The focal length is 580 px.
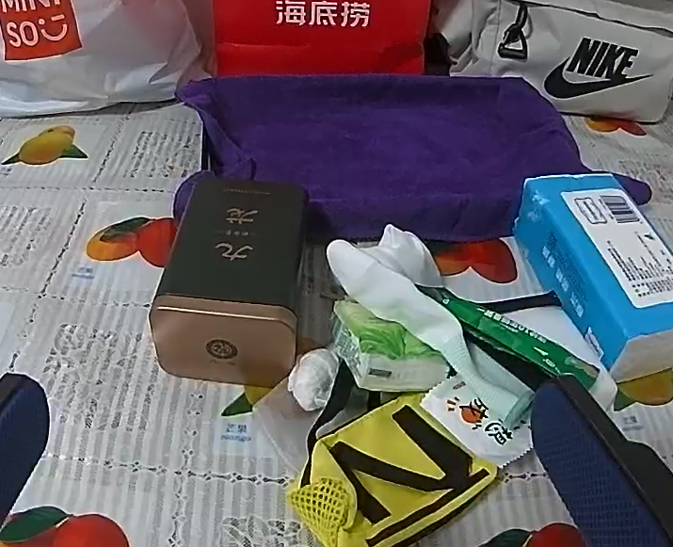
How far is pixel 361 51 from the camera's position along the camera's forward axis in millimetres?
578

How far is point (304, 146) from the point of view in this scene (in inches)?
20.54

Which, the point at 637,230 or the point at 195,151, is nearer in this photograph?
the point at 637,230

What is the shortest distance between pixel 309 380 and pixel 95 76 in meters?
0.377

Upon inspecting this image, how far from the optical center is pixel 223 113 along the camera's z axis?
1.735 feet

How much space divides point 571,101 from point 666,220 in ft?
0.622

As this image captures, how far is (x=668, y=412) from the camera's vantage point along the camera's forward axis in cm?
34.0

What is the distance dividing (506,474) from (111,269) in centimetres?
29.8

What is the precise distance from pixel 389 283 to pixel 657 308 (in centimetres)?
17.9

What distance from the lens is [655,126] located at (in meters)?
0.642

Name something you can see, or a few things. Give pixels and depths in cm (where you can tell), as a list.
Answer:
- yellow mesh pouch (390,479)
- dark tin (230,275): 32.0 cm
- grey Nike bag (573,30): 55.7 cm
- blue tissue pack (612,267): 35.4 cm
- green tissue pack (377,346): 30.3 cm
- purple towel (385,145): 53.4 cm

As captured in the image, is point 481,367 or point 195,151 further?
point 195,151

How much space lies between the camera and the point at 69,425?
0.996 feet

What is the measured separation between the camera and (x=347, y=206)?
0.416 m

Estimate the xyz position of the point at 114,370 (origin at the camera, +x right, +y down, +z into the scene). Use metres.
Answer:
(-0.137, 0.063, 0.339)

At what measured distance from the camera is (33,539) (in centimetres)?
25.2

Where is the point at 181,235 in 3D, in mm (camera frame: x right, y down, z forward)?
(-94, -22, 341)

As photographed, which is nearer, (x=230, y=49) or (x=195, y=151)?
(x=195, y=151)
